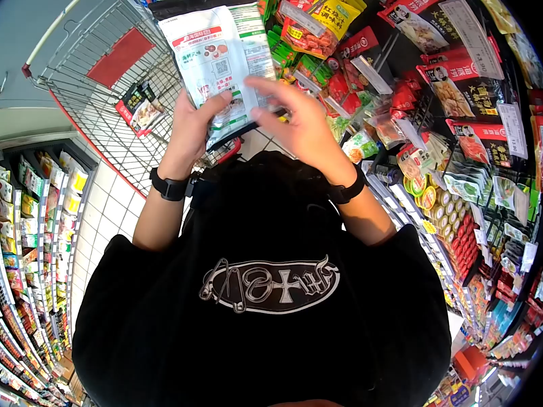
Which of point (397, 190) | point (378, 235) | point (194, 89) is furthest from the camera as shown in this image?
point (397, 190)

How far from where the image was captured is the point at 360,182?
0.270 meters

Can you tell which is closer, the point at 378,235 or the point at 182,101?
the point at 182,101

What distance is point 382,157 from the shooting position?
0.868 m

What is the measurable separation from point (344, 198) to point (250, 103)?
0.614 ft

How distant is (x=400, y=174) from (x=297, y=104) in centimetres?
67.4

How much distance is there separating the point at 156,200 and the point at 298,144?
226 mm

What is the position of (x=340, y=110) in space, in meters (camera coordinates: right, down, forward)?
(0.233, -0.305, 0.619)

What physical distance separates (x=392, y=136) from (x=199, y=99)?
19.97 inches

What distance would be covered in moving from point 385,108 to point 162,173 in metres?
0.574

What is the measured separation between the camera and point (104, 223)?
1348 mm

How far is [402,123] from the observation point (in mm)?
381

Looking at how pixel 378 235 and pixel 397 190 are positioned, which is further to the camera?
pixel 397 190

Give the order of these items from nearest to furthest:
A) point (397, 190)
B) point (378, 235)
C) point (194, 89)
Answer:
point (194, 89) → point (378, 235) → point (397, 190)

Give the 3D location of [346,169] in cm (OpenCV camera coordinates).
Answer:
(10.0, -4.4, 26.2)

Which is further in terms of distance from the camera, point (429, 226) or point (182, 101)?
point (429, 226)

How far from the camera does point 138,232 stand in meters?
0.306

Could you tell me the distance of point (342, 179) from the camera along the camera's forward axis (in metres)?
0.265

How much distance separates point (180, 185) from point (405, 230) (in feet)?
1.218

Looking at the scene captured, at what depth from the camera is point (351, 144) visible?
37.94 inches

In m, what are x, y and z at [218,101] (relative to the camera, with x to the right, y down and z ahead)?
(-0.063, -0.126, 0.232)

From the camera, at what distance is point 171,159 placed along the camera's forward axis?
255 mm

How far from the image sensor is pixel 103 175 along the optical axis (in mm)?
1220
